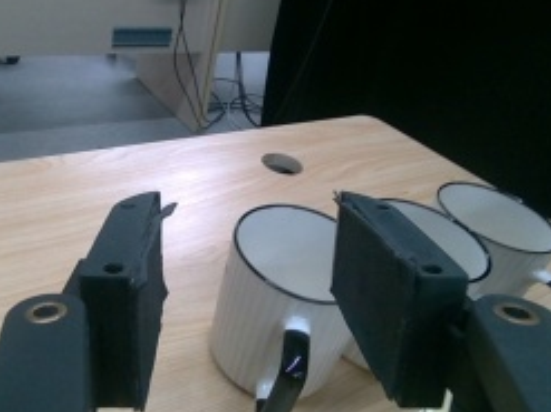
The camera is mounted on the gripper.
Find the depth of the surface at column 117, row 248. roughly 8.1 cm
Depth difference? the surface at column 340, row 174 vs. the surface at column 279, row 208. roughly 27.0 cm
What's the distance from my viewpoint to the surface at column 259, row 47? roughly 185.5 cm
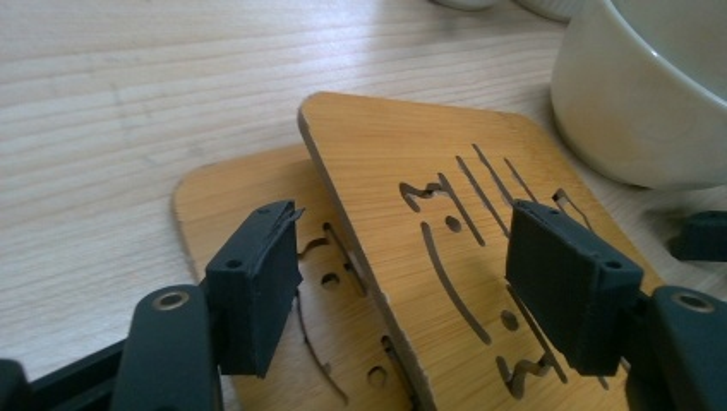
Find the depth of the surface at column 522, row 245. roughly 9.3 cm
What's the distance from my viewpoint to the surface at column 14, row 172? roughly 11.7 cm
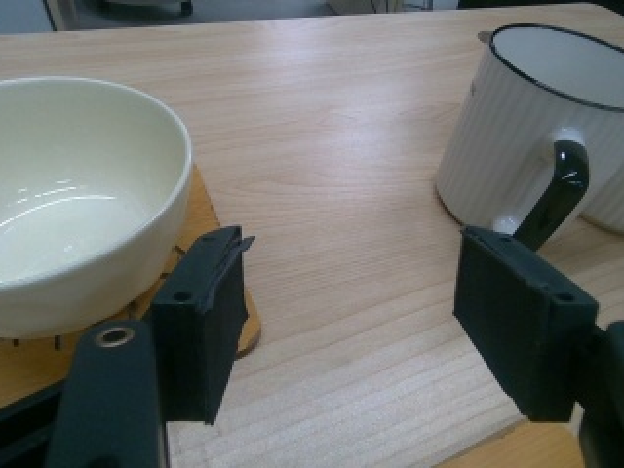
Find the depth of the surface at column 531, row 57. roughly 24.2 cm
What's the distance from my viewpoint to the surface at column 270, row 340? roughly 19.3 cm
